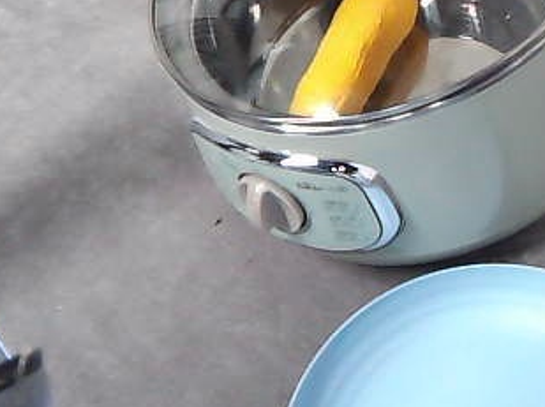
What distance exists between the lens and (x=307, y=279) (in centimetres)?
46.8

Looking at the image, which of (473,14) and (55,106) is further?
(55,106)

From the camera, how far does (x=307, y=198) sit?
37.9cm

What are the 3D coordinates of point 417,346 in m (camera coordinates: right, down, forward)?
(0.075, 0.075, 0.410)

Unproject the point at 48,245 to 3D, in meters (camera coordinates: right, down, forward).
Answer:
(-0.153, 0.029, 0.559)

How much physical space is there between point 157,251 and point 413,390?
0.662 feet

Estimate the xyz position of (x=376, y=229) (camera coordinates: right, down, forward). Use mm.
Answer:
(51, 13, 383)

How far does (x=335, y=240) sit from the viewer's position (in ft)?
1.316

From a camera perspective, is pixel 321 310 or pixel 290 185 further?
pixel 321 310

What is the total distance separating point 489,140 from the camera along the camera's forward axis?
1.151 ft

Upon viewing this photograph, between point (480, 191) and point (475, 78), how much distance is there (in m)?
0.064

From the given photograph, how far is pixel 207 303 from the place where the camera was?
0.484m

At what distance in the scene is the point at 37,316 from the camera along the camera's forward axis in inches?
20.70

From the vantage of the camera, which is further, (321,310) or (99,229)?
(99,229)

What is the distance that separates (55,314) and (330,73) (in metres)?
0.237

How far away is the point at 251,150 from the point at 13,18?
445mm

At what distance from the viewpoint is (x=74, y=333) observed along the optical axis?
19.94 inches

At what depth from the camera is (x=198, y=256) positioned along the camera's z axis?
508mm

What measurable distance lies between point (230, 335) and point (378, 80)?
0.172 metres

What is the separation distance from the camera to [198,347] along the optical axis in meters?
0.468

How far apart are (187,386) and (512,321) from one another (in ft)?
0.608

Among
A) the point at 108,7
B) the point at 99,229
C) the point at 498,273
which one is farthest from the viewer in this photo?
the point at 108,7

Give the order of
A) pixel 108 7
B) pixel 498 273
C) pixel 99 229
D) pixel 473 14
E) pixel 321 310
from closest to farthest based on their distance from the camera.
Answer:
pixel 498 273 < pixel 321 310 < pixel 473 14 < pixel 99 229 < pixel 108 7
